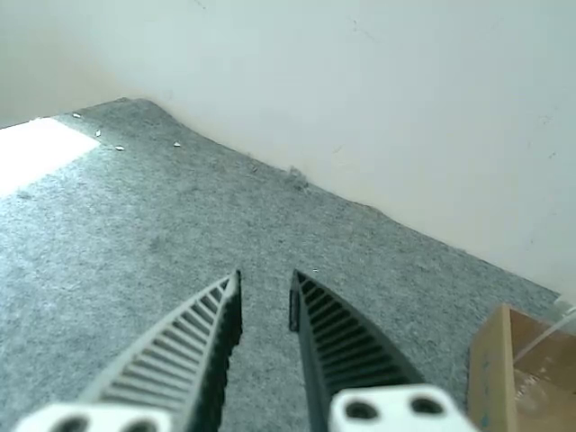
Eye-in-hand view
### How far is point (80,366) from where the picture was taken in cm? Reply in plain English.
It's 22.4 cm away.

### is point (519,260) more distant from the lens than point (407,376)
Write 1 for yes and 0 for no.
1

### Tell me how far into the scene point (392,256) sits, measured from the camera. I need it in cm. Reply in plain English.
Estimated at 34.4 cm.

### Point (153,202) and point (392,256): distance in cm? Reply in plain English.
~20.5 cm

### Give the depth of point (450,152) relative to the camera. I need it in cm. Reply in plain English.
Looks like 42.2 cm.

